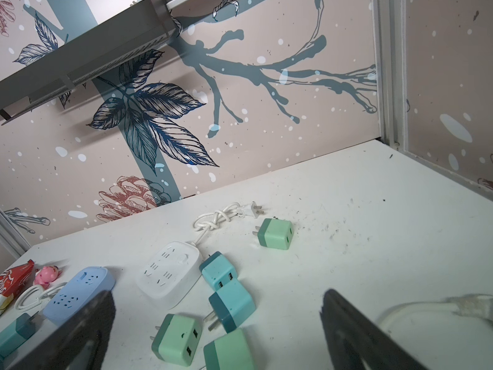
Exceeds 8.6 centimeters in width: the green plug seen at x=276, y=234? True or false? False.
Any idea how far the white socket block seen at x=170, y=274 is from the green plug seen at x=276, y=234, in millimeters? Around 174 millimeters.
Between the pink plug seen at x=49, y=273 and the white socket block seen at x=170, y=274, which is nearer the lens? The white socket block.
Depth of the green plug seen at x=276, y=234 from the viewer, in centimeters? Around 32.2 centimeters.
